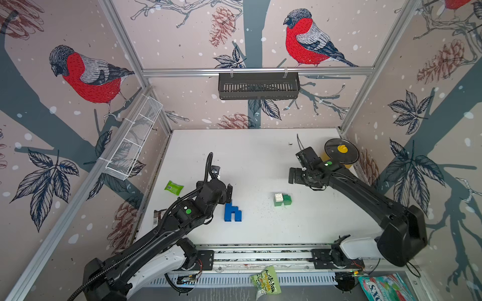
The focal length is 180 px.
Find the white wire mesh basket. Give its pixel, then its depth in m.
(119, 166), 0.729 m
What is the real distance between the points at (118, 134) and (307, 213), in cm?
90.3
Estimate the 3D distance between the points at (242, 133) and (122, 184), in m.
0.736
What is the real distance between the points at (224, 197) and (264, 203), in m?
0.381
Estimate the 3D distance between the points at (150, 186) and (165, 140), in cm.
34.1
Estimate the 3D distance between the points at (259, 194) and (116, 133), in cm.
69.6
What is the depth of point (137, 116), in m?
0.831
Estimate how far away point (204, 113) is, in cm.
117.7
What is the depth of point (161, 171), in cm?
103.6
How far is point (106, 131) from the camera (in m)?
0.747
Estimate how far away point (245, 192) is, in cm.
92.5
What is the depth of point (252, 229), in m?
0.827
